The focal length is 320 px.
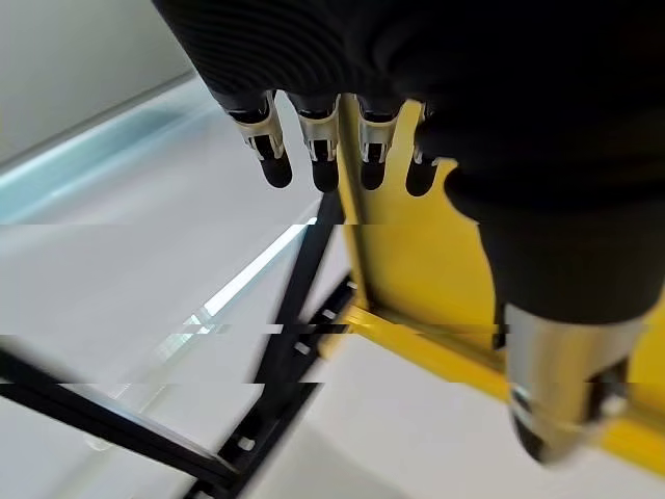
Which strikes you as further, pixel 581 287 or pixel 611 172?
pixel 581 287

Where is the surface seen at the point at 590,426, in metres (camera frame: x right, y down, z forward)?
(0.080, 0.051, 0.104)

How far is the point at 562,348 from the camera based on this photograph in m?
0.09

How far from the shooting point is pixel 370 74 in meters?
0.07

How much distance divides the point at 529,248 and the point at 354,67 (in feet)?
0.17

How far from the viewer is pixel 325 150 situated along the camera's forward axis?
16.7cm

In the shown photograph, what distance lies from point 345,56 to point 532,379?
0.10 m

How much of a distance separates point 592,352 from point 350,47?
9.5 centimetres

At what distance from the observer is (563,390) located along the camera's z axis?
0.10m

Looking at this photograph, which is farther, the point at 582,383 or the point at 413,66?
the point at 582,383

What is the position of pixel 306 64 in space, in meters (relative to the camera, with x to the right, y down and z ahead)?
(-0.008, -0.045, 0.073)

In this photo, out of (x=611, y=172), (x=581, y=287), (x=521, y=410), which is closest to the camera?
(x=611, y=172)

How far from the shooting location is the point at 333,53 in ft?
0.22

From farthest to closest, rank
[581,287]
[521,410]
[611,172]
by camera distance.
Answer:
[521,410] → [581,287] → [611,172]

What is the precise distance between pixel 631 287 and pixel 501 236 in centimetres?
3.2

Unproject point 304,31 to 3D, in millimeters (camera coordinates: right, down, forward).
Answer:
(-7, -47, 65)

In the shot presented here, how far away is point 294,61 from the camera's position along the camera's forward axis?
0.07m

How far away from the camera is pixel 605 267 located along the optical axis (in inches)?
2.70

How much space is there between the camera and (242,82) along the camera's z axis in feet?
0.26

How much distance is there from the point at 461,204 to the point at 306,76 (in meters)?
0.05

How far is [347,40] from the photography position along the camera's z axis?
0.06 m

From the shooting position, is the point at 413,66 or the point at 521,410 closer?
the point at 413,66

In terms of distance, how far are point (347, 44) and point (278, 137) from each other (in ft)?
0.29
